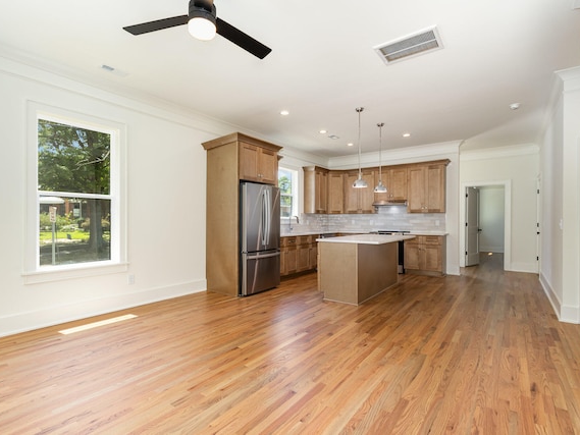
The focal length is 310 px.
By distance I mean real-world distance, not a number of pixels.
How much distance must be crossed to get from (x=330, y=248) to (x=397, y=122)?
8.29ft

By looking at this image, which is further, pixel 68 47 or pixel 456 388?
pixel 68 47

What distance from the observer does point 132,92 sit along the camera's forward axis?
398 cm

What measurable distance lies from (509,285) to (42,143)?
7324mm

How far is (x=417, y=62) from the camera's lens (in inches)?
129

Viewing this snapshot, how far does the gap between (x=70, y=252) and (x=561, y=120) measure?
6.27 metres

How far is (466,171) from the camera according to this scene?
25.6ft

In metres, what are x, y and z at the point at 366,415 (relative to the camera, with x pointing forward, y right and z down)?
(1.86, 0.46, 1.19)

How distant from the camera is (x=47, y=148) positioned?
3403mm

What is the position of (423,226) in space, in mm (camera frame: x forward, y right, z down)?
(7044, 3015, 209)

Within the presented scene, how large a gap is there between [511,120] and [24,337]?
24.0ft

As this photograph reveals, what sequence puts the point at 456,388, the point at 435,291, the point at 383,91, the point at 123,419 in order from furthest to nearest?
the point at 435,291
the point at 383,91
the point at 456,388
the point at 123,419

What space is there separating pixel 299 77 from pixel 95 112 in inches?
99.8

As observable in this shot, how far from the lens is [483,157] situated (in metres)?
7.57

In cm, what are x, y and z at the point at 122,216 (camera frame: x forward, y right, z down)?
(395, -220, -1)

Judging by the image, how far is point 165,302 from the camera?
14.0 ft

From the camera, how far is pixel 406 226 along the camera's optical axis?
23.8 feet

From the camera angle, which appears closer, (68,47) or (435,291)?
(68,47)

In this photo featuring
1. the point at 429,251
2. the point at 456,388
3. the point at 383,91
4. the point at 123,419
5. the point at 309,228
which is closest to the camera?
the point at 123,419

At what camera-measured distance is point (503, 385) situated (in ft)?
7.25

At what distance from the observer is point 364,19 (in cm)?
258

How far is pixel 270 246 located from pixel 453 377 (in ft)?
10.7
